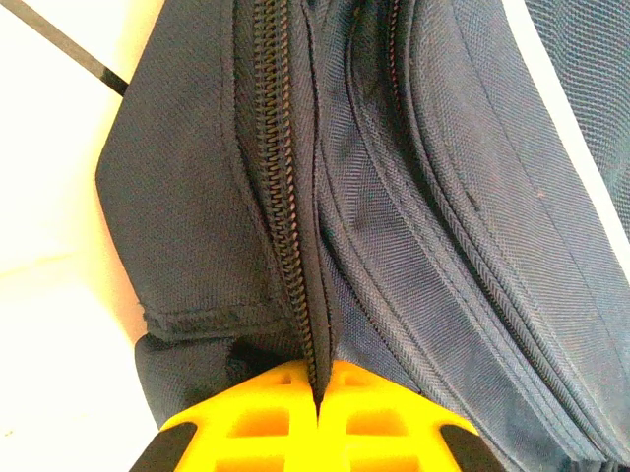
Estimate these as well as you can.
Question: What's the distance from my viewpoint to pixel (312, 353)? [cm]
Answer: 7.8

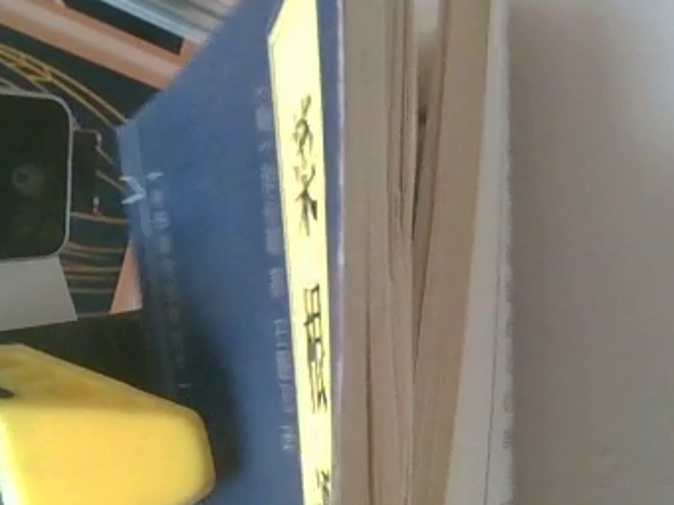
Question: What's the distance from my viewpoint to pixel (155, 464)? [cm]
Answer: 13.5

